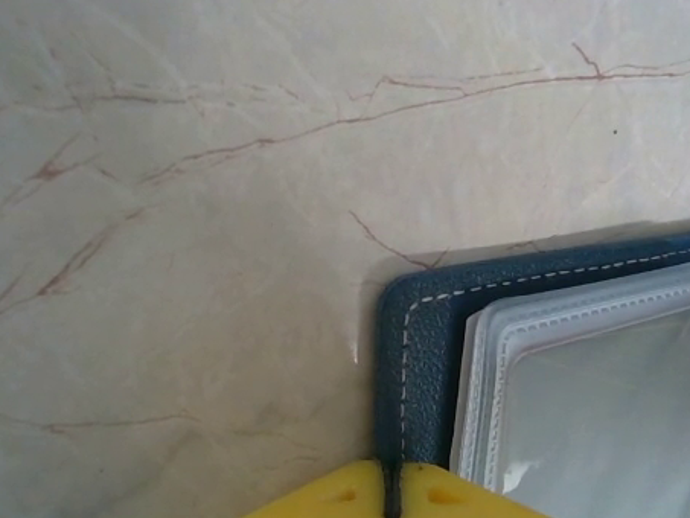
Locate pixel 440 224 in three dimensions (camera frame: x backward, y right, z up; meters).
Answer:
(-0.085, 0.014, 0.005)

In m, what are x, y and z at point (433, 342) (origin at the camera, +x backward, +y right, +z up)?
(-0.087, 0.013, -0.012)

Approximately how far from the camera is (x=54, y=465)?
7.1 centimetres

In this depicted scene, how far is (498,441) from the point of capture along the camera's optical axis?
9.2 centimetres

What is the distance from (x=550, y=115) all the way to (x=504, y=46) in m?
0.014

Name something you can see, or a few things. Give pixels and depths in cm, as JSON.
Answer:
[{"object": "card holder", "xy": [422, 348], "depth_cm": 8.7}]

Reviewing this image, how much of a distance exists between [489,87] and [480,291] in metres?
0.029

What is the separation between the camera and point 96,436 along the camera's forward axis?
7.2 cm

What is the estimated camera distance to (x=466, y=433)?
92 mm

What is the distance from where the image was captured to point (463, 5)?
7.6 centimetres

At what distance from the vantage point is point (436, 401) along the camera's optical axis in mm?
91

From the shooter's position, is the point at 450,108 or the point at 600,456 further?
the point at 600,456

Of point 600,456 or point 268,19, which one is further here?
point 600,456

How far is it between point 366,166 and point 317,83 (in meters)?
0.012

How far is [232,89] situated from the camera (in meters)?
0.067

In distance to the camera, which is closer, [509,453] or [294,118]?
[294,118]

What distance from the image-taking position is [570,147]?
0.091m
